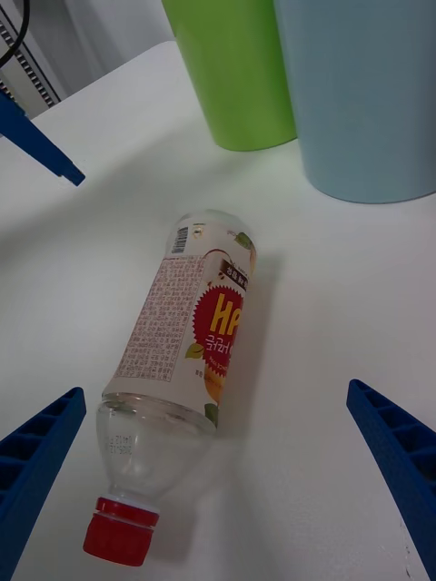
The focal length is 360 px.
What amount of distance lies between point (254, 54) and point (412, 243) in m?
0.224

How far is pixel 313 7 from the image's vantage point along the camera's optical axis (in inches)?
8.34

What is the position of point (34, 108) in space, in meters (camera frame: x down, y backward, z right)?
(-0.700, -1.335, -0.681)

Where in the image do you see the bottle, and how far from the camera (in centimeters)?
(194, 336), 20.1 centimeters

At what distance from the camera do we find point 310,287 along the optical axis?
0.269 meters

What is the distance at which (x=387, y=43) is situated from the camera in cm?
20.8

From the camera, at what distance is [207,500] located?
0.202m

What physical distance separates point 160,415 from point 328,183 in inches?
9.53

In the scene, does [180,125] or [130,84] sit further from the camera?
[130,84]

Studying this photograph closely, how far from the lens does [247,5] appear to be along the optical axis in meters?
0.299

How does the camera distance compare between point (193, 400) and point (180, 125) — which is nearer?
point (193, 400)

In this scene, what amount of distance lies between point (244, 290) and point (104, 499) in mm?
145

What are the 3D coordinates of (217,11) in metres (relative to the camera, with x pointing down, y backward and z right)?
(-0.244, -0.304, 0.003)

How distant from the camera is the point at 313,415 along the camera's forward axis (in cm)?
21.2

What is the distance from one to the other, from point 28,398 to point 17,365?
0.141ft

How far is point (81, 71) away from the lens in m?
1.750

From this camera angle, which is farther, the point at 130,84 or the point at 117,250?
the point at 130,84

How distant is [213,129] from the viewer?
0.422 metres
